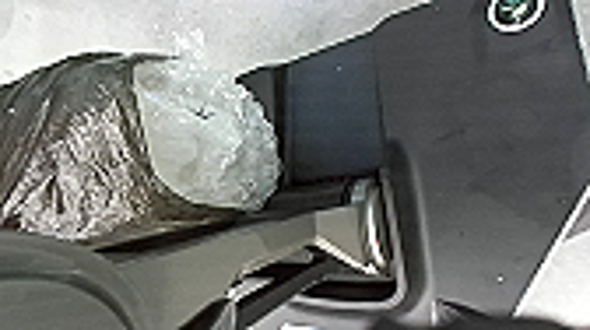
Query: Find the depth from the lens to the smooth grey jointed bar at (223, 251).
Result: It's roughly 20.1 cm from the lens.
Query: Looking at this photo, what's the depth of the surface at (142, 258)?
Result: Depth: 15.9 cm.
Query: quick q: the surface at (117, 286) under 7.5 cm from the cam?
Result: Nope
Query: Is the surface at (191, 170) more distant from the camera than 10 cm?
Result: Yep
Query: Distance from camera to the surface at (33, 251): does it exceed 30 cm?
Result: Nope
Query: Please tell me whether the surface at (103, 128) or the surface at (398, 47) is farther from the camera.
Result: Probably the surface at (398, 47).
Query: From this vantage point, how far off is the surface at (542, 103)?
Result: Looks like 34.4 cm.
